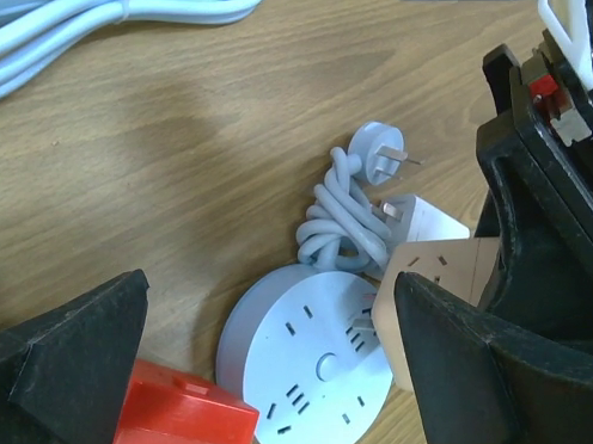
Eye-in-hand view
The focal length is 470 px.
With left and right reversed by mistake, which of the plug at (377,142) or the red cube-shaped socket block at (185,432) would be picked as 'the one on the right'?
the red cube-shaped socket block
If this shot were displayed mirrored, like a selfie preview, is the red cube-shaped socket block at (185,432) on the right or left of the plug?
right
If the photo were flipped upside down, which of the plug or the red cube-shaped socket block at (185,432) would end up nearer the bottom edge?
the plug
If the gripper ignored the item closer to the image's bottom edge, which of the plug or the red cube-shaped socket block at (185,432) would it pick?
the plug
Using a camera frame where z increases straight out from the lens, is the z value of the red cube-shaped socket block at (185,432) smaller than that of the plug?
yes
